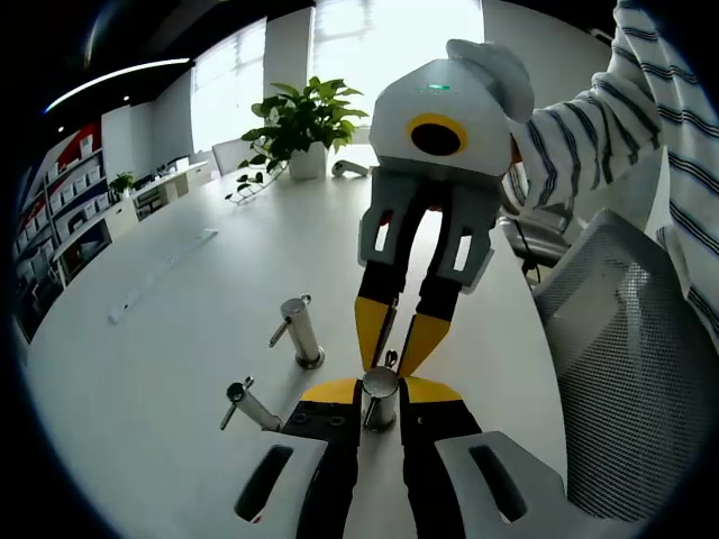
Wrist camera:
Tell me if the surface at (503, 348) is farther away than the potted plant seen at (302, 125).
no

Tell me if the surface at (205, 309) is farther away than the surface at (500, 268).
no

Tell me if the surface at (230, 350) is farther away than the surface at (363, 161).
no

